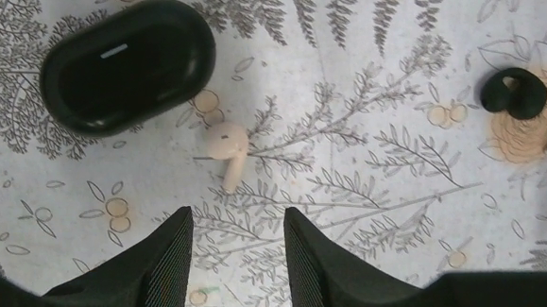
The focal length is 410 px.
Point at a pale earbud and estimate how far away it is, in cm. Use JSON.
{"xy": [228, 140], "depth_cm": 16.8}
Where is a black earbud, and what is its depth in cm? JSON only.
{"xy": [515, 90], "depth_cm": 18.2}
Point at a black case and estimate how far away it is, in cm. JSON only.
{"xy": [125, 69], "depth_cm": 14.2}
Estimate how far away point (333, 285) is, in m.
0.075
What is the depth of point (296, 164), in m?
0.183
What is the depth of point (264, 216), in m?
0.188
